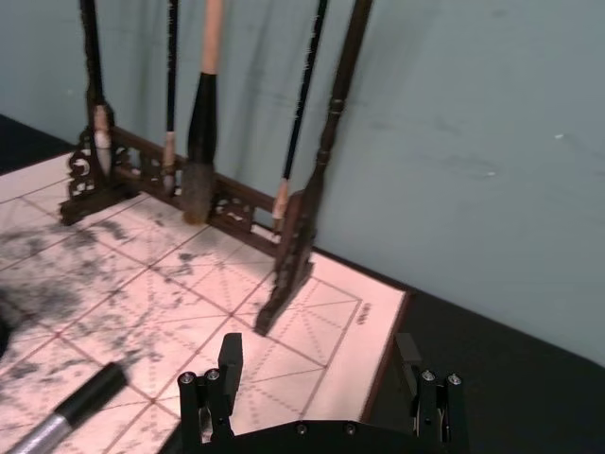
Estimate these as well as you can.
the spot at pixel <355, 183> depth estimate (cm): 41.2
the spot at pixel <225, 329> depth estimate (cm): 33.4
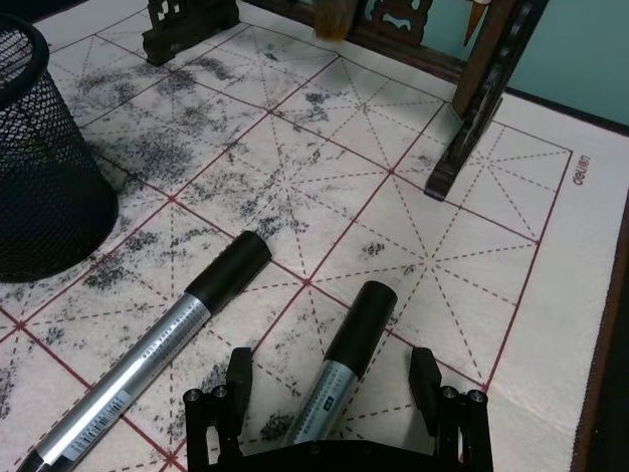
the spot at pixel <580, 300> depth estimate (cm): 20.7
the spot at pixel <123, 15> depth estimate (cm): 36.6
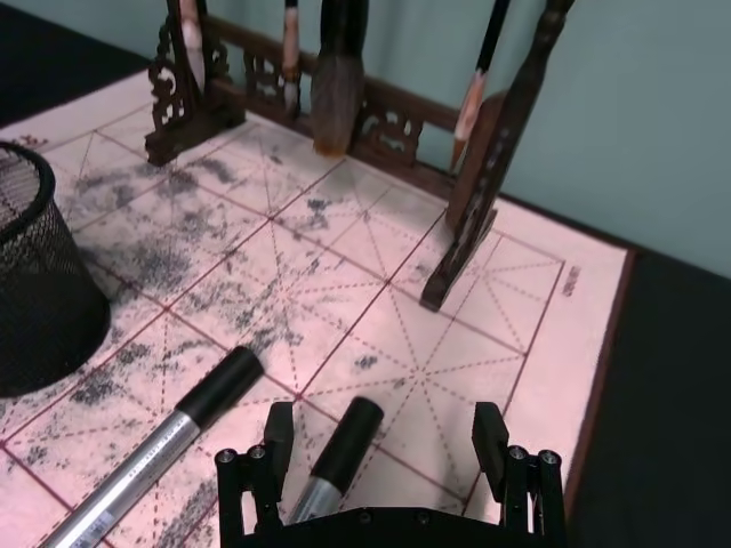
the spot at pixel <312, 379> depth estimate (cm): 24.9
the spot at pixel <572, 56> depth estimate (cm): 31.2
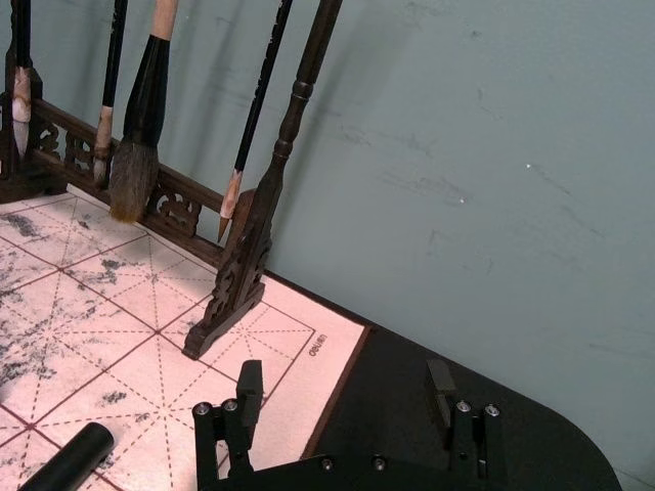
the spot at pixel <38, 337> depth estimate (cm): 26.6
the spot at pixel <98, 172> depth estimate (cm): 32.7
